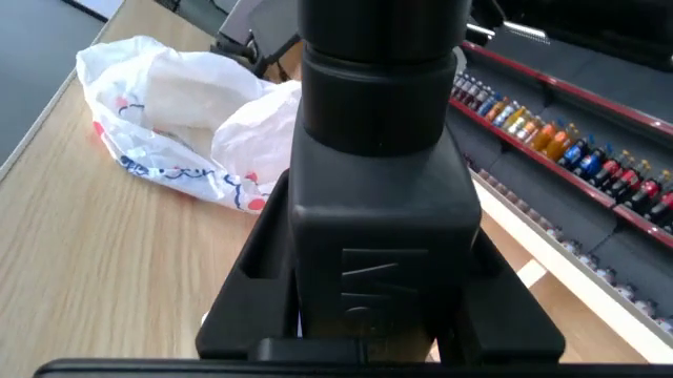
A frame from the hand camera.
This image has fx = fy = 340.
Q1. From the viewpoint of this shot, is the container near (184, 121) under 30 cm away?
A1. No.

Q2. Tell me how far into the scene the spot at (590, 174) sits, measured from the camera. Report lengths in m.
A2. It's 1.678 m away.

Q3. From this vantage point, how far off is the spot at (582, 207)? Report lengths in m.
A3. Close to 1.750 m.

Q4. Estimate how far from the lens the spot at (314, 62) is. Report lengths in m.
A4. That's 0.066 m.

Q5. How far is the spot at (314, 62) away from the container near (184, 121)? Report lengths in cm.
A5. Around 43.2 cm.

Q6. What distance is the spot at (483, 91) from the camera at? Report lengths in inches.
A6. Estimated at 87.8 in.

